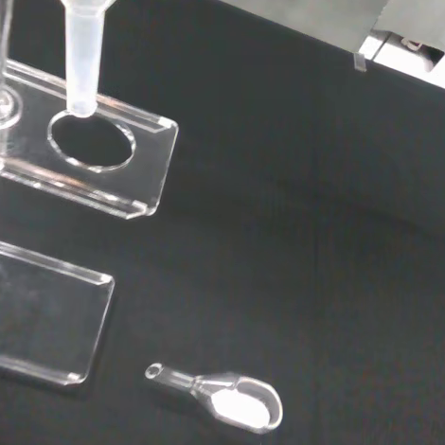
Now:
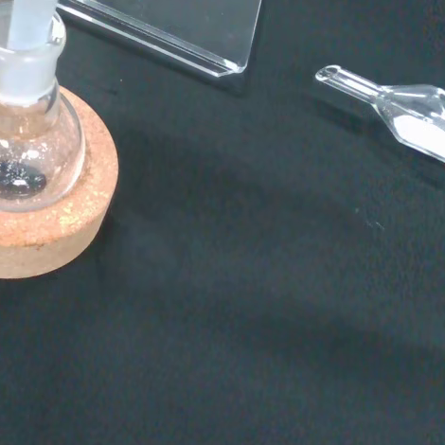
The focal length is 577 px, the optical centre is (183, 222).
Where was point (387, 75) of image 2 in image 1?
[213, 352]
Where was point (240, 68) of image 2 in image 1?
[82, 378]
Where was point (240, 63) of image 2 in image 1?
[82, 374]
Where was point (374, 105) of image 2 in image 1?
[192, 392]
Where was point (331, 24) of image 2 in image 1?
[169, 312]
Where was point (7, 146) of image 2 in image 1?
out of view
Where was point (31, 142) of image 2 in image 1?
out of view
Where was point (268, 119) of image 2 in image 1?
[104, 421]
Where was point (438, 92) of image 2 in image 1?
[242, 379]
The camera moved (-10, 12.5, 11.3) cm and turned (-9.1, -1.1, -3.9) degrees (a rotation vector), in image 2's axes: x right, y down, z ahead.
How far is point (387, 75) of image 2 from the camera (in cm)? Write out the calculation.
Same point in image 1: (213, 352)
Lens distortion: small
Without the rotation = (213, 352) rotated by (9.1, 1.1, 3.9) degrees = (218, 260)
Parallax in y = 260 - 75 = 185 px
Pixels from centre = 260 - 222 = 38 px
Depth = (focal length * move down - pixels from centre * move ahead) / parallax = (577 * 12.5 - 38 * 11.3) / 185 = (7212.5 - 429.4) / 185 = 6783.1 / 185 = 36.7 cm
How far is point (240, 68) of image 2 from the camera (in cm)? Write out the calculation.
Same point in image 1: (82, 378)
Lens distortion: small
Without the rotation = (82, 378) rotated by (9.1, 1.1, 3.9) degrees = (89, 276)
Parallax in y = 276 - 68 = 208 px
Pixels from centre = 276 - 222 = 54 px
Depth = (focal length * move down - pixels from centre * move ahead) / parallax = (577 * 12.5 - 54 * 11.3) / 208 = (7212.5 - 610.2) / 208 = 6602.3 / 208 = 31.7 cm
